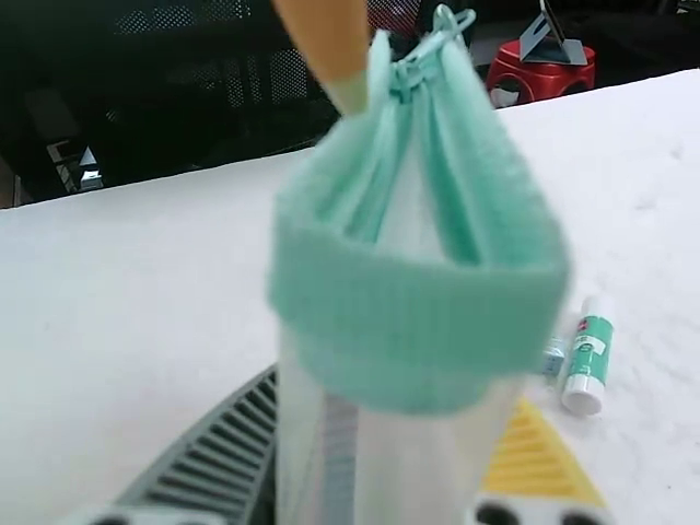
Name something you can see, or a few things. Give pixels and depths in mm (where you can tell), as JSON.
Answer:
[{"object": "glue stick", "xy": [585, 357], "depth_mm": 271}, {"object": "pouch", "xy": [417, 295]}]

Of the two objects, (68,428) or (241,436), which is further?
(68,428)

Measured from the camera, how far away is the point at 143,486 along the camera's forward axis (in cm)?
7.7

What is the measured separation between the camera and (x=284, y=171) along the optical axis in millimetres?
458

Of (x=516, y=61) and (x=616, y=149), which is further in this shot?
(x=516, y=61)

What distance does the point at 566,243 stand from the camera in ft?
1.209

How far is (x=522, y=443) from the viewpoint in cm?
9.2

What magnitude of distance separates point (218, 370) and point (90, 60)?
0.387 metres

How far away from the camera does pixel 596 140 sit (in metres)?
0.486

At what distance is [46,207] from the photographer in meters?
0.416

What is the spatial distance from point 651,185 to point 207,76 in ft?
1.507

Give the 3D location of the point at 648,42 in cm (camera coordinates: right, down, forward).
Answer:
(83.4, -61.8, 138.4)

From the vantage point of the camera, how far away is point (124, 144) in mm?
602

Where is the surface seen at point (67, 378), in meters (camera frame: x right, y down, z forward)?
(-0.165, 0.068, 0.289)

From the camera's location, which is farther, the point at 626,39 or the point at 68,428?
the point at 626,39

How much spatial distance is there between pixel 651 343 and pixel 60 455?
0.337 metres

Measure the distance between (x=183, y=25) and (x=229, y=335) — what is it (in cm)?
35.1

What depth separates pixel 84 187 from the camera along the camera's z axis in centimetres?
64.4
